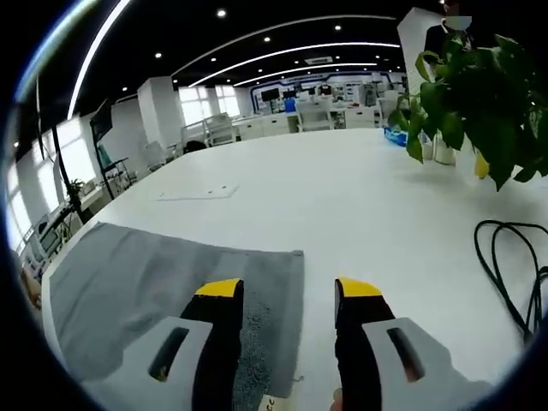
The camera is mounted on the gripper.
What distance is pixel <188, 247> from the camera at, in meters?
Around 0.221 meters.
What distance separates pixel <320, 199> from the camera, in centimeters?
Around 27.5 centimeters.
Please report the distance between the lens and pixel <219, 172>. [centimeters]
The camera is 49.5 centimeters from pixel <219, 172>.
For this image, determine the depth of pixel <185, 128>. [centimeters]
The depth is 259.0 centimeters.
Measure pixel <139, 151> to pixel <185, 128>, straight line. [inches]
roughly 87.6 inches
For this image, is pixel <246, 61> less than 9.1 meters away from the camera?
yes
